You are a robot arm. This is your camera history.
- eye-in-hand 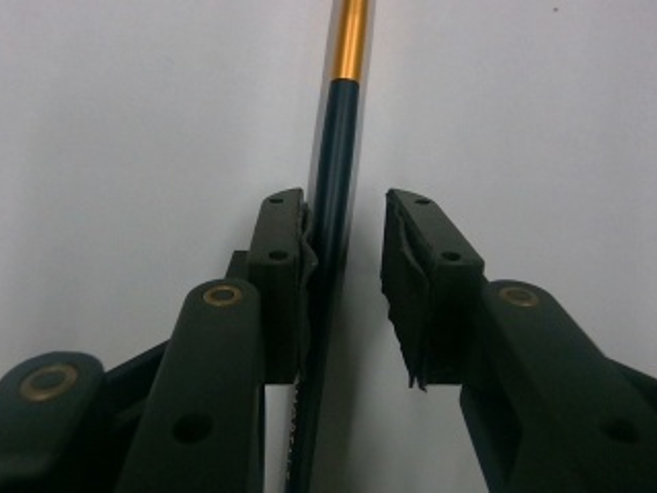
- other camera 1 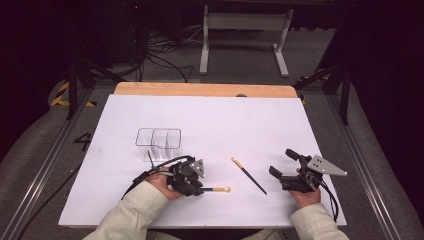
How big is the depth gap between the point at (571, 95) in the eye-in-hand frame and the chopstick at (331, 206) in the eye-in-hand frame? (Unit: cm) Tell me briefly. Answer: I'd say 2.6cm.
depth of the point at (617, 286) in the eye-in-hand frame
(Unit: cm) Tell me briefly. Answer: Approximately 12.2cm.
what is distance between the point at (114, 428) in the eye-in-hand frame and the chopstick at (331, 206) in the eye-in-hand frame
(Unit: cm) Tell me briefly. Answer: About 6.2cm.
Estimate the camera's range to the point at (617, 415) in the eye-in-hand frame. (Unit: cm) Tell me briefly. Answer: Its depth is about 5.0cm.
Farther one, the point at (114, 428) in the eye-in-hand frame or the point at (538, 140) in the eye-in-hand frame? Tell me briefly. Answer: The point at (538, 140) in the eye-in-hand frame is further.
